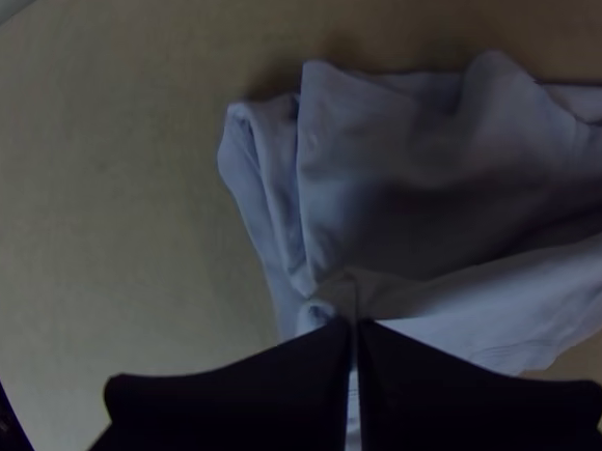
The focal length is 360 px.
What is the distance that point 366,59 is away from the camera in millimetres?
209

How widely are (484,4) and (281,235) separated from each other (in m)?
0.227

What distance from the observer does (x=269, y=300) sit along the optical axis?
209 millimetres

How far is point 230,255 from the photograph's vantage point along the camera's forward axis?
209mm

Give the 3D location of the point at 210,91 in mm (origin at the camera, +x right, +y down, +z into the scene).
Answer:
(-59, -83, 209)

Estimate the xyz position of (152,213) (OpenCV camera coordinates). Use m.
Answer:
(-0.093, -0.008, 0.210)

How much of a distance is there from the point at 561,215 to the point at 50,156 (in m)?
0.359

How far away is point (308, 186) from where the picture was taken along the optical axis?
18.1 cm

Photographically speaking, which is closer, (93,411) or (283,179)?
(283,179)

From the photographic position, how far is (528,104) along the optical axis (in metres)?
0.177

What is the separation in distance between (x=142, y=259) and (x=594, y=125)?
0.330m

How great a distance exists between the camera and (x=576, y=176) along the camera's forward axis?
191 mm

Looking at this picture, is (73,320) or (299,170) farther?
(73,320)

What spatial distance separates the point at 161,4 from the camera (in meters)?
0.210

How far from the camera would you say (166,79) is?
0.210m

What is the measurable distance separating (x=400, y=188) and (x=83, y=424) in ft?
0.946

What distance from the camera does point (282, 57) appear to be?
8.23 inches

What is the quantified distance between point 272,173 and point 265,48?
0.298ft

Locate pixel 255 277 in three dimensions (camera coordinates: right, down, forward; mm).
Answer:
(-27, 30, 209)

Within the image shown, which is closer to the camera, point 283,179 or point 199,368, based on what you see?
point 283,179

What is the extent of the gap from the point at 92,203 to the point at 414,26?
0.245 meters
